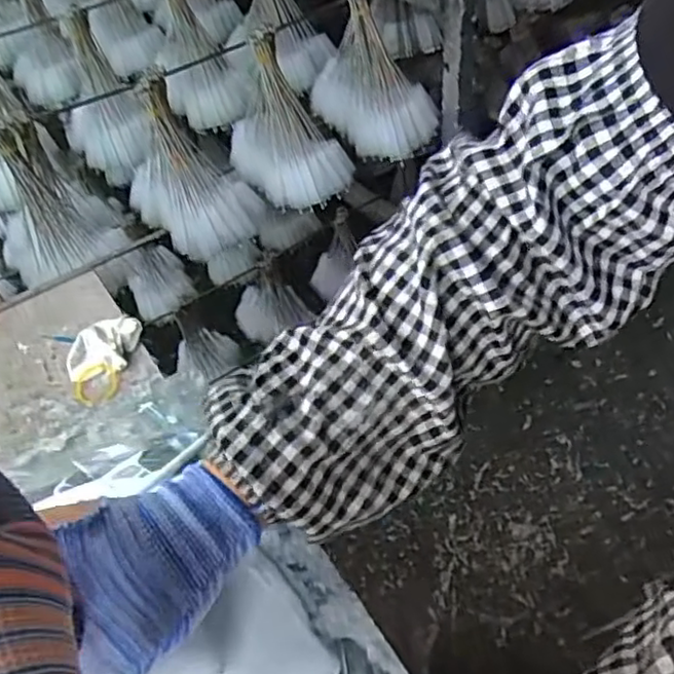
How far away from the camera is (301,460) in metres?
0.31

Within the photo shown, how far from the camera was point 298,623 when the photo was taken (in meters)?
0.34

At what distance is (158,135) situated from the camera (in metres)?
0.72

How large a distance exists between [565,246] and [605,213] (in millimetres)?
23

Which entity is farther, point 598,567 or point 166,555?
point 598,567

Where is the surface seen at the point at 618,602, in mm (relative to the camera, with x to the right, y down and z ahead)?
(413, 390, 999)

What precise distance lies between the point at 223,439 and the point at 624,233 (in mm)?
207

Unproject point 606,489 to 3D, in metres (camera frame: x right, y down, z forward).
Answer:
(0.447, 0.253, 1.126)

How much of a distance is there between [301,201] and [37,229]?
0.29m

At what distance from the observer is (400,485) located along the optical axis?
1.151 feet

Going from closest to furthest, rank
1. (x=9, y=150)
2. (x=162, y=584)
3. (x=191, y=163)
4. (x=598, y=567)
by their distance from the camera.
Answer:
(x=162, y=584) → (x=9, y=150) → (x=191, y=163) → (x=598, y=567)

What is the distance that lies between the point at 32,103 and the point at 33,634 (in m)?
1.06

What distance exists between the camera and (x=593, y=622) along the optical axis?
3.230 feet

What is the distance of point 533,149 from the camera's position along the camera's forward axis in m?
0.30

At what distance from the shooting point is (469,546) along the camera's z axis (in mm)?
1078

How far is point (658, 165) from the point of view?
282mm

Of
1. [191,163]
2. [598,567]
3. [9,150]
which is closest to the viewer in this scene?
[9,150]

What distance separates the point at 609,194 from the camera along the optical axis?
0.976ft

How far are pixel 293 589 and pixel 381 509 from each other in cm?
6.7

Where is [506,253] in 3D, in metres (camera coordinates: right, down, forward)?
(0.083, -0.041, 0.334)

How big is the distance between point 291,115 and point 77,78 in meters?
0.40

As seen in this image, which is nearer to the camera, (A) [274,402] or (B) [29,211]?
(A) [274,402]
